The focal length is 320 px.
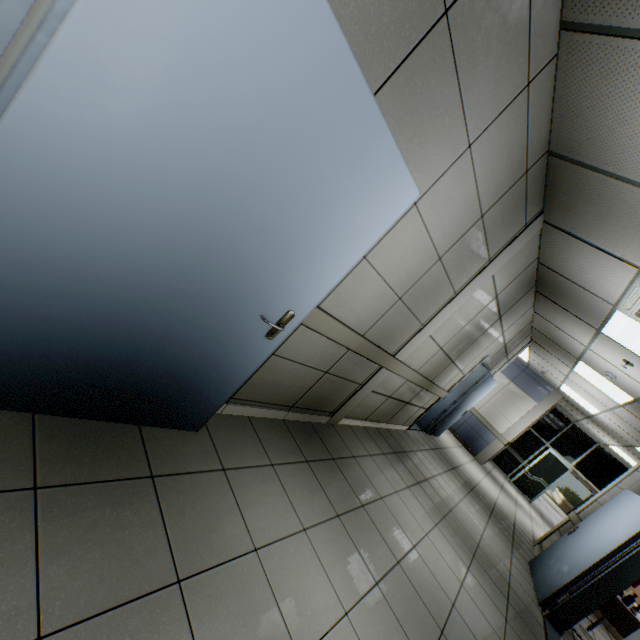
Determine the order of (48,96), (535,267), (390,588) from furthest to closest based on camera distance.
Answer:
1. (535,267)
2. (390,588)
3. (48,96)

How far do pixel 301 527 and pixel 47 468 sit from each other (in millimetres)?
1545

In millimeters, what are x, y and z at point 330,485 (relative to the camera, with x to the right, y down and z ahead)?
(94, 1482, 2865)

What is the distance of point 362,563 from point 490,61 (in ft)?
10.9

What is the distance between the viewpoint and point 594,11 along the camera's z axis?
65.1 inches

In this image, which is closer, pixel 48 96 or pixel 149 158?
pixel 48 96

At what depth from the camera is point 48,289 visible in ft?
3.85

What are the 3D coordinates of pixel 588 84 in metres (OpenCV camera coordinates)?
(1.65, -1.44, 1.96)

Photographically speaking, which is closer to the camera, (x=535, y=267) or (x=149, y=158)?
(x=149, y=158)

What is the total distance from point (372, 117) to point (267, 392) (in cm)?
211

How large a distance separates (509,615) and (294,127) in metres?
5.06

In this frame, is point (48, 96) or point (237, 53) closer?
point (48, 96)

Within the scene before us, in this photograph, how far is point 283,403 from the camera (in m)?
3.00

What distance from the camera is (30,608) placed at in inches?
40.3

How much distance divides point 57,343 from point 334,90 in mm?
1501

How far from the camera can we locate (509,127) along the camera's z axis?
2.19 metres

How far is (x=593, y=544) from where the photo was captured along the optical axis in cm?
452

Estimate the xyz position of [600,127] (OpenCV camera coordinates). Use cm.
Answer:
(186, -128, 212)

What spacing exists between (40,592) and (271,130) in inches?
70.7

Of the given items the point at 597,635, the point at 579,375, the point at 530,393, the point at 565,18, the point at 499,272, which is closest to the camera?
the point at 565,18

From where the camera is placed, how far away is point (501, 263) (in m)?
3.59

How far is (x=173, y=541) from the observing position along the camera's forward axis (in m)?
1.50

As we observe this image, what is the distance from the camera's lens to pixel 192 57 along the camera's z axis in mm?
979
